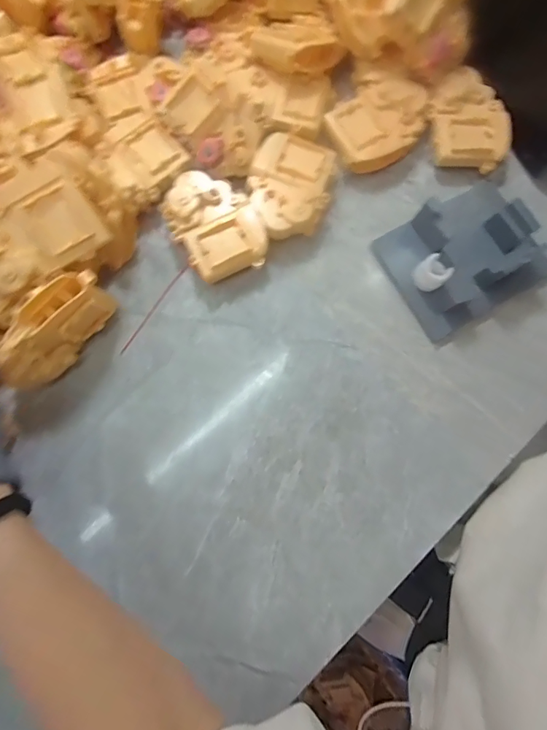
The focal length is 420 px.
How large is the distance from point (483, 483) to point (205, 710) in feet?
0.834

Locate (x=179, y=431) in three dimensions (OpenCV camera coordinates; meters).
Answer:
(-0.079, 0.053, 0.370)

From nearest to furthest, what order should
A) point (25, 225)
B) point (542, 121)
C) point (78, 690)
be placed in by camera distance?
point (78, 690), point (25, 225), point (542, 121)

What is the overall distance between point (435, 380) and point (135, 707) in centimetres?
29.9

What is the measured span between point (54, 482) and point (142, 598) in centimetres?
11.5

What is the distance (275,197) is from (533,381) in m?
0.284

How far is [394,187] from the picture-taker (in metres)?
0.401

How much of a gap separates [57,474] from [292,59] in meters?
0.410

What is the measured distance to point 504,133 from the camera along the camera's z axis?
1.234 ft

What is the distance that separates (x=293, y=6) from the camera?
14.77 inches

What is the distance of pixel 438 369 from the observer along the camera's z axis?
379 millimetres

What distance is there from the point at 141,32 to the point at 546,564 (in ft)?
1.733

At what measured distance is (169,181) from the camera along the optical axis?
37.0 cm

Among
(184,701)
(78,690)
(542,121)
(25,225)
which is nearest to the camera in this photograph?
(78,690)

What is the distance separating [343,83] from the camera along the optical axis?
1.362ft

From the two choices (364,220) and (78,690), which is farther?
(364,220)

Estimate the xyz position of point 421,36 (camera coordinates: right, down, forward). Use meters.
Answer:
(0.134, -0.297, 0.347)

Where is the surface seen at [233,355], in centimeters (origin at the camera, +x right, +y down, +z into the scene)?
(-3.5, -1.2, 37.9)

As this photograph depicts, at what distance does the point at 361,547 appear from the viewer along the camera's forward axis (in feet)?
1.186

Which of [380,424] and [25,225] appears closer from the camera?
[25,225]

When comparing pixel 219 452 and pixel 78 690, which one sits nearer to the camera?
pixel 78 690

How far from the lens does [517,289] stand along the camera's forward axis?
1.262 feet

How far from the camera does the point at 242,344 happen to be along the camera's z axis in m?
0.380
